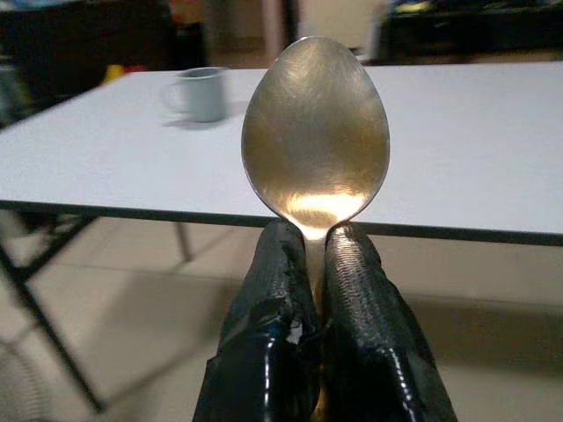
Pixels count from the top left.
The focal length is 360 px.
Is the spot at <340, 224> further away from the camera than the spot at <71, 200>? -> No.
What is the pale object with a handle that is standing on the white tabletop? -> A mug
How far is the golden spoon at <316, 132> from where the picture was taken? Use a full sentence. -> The depth of the golden spoon at <316, 132> is 0.112 m.
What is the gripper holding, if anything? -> The gripper is holding a metal spoon upright between its black fingers.
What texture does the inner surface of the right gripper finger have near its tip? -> Rough and ridged
